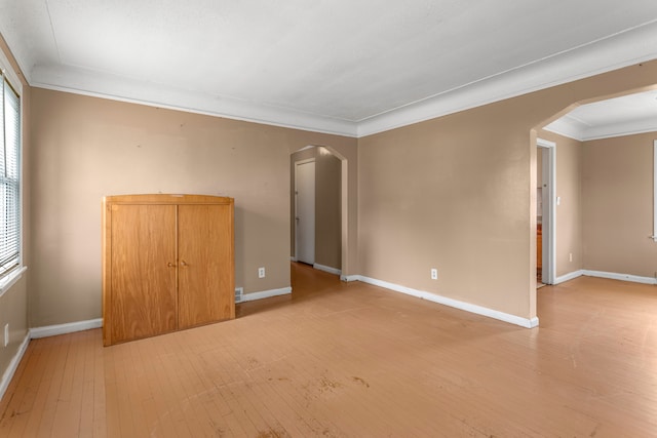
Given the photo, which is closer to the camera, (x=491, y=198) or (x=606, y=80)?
(x=606, y=80)

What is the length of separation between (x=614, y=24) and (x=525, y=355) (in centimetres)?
251

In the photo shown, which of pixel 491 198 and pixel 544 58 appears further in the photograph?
pixel 491 198

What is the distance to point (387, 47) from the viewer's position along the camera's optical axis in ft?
8.63

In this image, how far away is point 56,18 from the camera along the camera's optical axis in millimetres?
2219

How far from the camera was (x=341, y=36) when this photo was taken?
2.44m

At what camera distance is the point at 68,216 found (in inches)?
122

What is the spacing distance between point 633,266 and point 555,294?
6.00 feet

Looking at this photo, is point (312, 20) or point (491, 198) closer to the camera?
point (312, 20)

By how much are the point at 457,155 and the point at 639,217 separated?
11.7 feet

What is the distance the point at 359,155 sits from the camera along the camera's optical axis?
5.23 m

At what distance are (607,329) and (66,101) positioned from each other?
5.61 metres

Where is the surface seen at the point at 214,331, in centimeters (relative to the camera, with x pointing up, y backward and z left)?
(-109, -317, 110)

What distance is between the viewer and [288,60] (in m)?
2.86

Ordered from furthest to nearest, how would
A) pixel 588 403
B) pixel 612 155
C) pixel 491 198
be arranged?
pixel 612 155 → pixel 491 198 → pixel 588 403

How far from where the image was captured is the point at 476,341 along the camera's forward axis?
2.95 metres

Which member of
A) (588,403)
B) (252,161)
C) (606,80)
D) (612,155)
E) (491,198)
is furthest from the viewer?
(612,155)

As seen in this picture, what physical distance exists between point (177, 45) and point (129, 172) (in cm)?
147

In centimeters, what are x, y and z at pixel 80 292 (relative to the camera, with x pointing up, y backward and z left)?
(-71, -317, 238)

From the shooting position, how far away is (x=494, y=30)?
2.35 m

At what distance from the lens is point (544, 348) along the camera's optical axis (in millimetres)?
2791

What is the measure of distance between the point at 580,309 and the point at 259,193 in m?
4.09

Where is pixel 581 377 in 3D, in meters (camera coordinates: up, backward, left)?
(-1.11, -2.31, -1.77)
